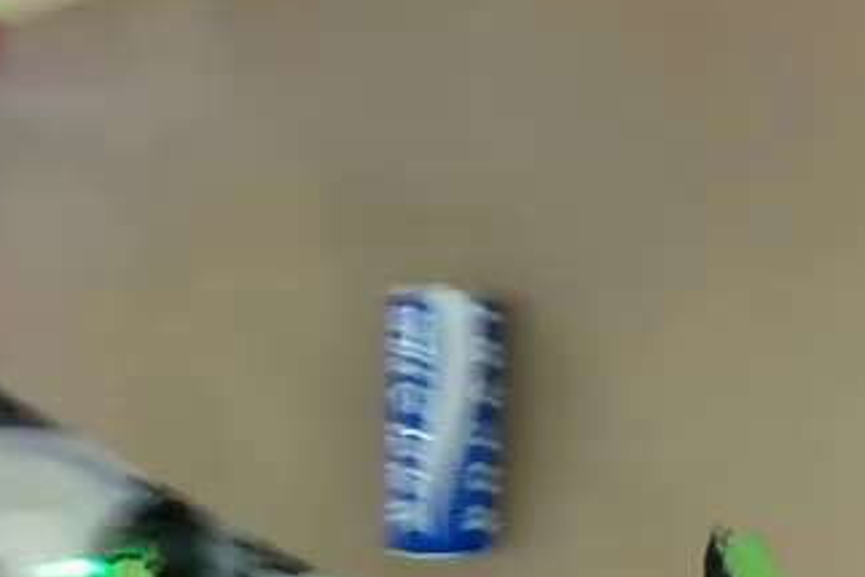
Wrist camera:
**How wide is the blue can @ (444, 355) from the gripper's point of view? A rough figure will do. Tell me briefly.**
Something like 6 centimeters.

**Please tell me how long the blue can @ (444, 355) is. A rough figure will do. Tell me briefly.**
Around 12 centimeters long.

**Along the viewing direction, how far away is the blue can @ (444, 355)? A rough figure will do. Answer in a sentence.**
It's about 45 centimeters away.

